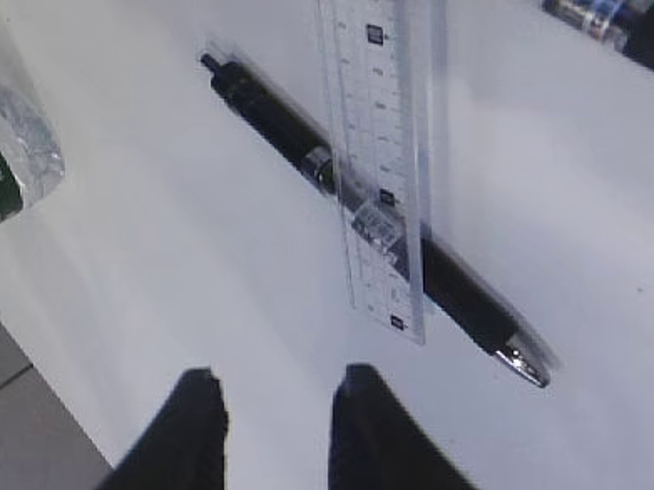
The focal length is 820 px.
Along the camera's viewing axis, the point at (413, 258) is 24.4 centimetres out.
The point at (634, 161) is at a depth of 18.6 centimetres.
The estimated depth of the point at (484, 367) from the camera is 27.0 centimetres.
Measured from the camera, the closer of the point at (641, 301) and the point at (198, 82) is the point at (641, 301).
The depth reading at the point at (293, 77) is 25.3 centimetres.
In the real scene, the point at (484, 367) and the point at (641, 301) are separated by 7.2 centimetres, point to point.
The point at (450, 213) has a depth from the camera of 23.8 centimetres.
